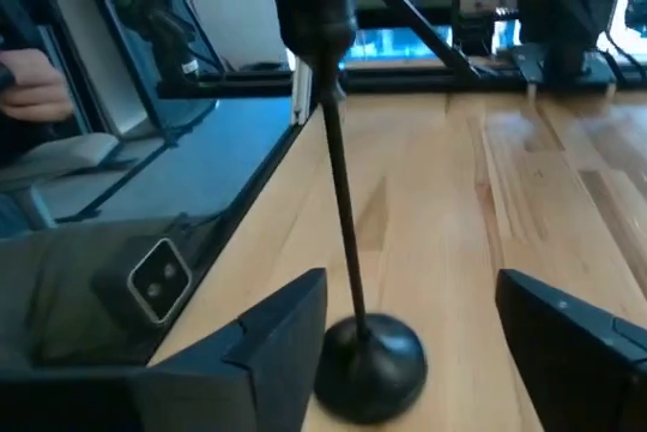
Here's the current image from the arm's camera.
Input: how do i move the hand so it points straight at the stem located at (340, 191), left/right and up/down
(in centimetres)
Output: left: 2.7 centimeters, then up: 1.1 centimeters
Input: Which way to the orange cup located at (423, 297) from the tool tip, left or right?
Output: I can't see the orange cup here.
